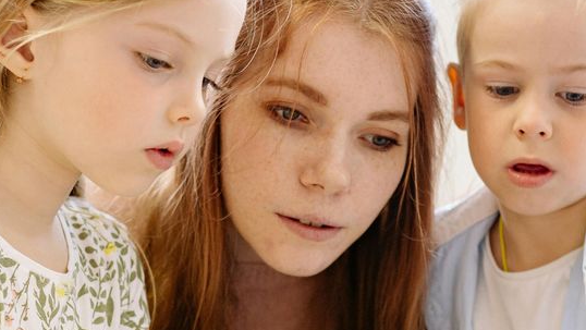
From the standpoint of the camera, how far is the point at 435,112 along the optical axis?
1.18 metres

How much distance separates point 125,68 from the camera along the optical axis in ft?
2.96

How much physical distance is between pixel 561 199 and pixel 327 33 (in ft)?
0.90

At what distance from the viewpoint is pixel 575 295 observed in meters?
1.12

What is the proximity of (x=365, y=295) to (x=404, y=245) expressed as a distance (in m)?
0.07

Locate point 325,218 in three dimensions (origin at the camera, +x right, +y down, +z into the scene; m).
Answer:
(0.03, 0.05, 1.10)

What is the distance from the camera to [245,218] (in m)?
1.16

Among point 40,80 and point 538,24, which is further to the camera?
point 538,24

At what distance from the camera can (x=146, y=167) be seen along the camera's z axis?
93 cm

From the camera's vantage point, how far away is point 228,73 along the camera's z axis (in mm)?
1134

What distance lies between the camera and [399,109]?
3.64 ft

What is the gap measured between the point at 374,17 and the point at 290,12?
0.08 m

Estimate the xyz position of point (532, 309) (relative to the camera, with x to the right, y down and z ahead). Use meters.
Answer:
(0.24, 0.14, 1.17)

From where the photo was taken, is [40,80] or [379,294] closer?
[40,80]

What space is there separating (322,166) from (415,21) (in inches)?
7.4

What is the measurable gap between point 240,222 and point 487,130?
26cm

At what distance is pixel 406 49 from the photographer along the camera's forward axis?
1129 millimetres

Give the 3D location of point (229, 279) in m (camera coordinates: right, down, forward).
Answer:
(-0.07, 0.12, 1.24)

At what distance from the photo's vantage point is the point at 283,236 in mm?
1130

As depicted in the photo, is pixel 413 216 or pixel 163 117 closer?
pixel 163 117

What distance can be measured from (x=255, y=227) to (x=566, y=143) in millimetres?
307
